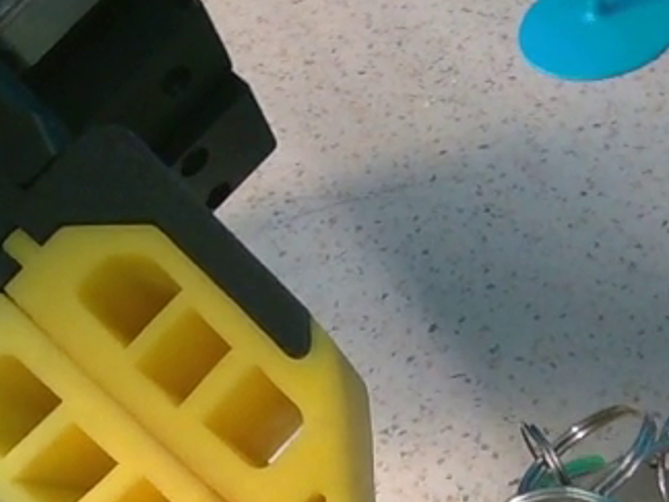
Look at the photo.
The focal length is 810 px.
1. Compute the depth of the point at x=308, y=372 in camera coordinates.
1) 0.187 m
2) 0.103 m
2
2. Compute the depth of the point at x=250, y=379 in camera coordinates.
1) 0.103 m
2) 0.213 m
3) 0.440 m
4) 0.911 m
1
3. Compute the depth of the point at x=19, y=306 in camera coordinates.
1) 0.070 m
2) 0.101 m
2
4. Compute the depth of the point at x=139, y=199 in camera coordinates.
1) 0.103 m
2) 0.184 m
1
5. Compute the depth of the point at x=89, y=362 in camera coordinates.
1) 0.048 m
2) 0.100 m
2
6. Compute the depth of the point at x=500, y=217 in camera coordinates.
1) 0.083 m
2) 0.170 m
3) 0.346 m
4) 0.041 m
3
